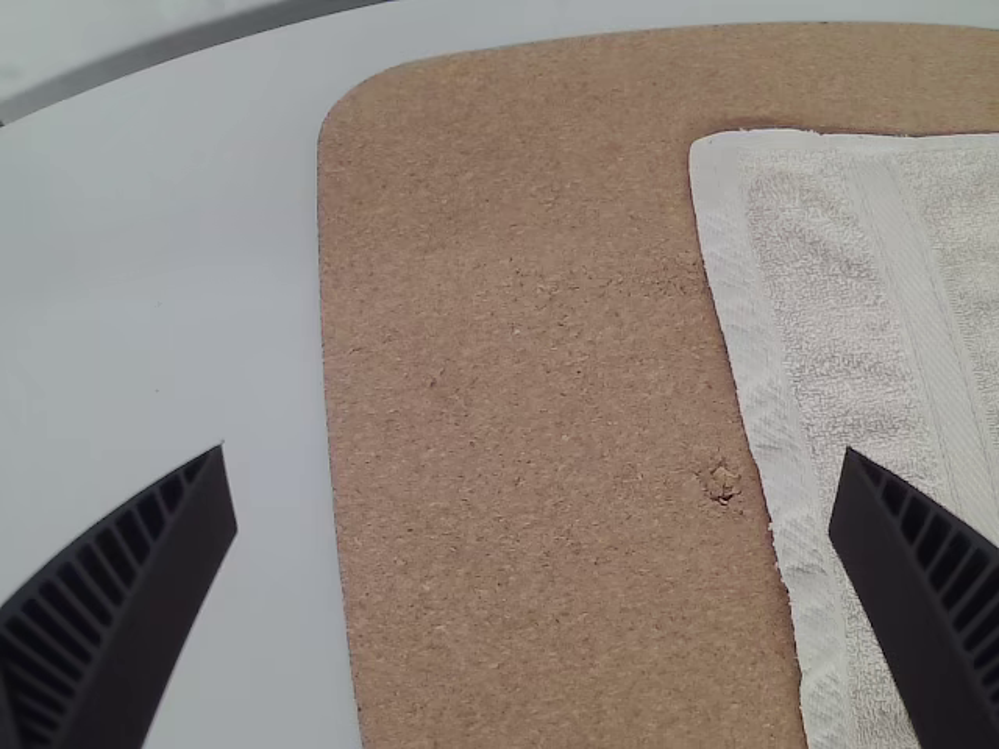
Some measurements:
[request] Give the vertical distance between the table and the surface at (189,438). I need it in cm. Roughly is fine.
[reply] Measured up from the table, the surface at (189,438) is at 0 centimeters.
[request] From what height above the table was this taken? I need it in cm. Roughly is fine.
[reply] The lens's height over the table is 26 centimeters.
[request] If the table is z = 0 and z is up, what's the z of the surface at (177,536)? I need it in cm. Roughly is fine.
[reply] Relative to the table, the height of the surface at (177,536) is 16 centimeters.
